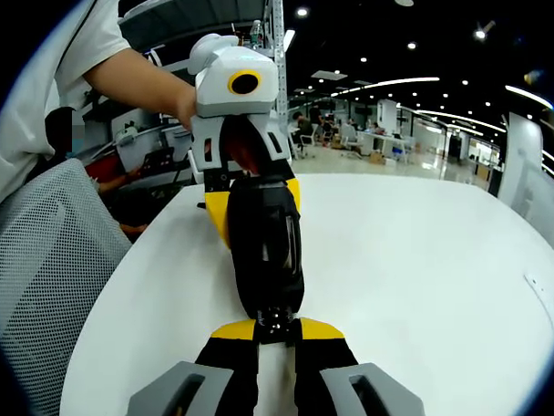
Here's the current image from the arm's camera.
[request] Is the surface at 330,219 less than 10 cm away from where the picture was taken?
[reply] No.
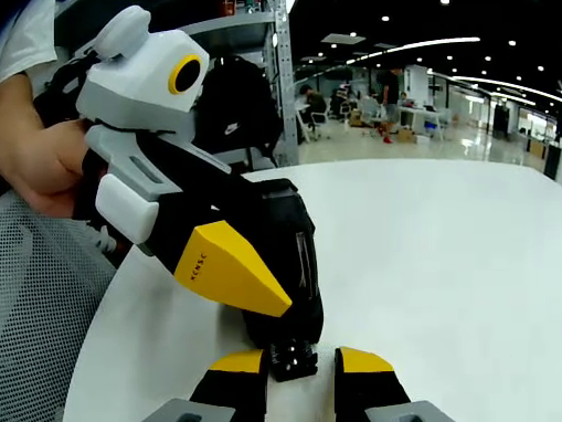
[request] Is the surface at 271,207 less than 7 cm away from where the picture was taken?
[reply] No.
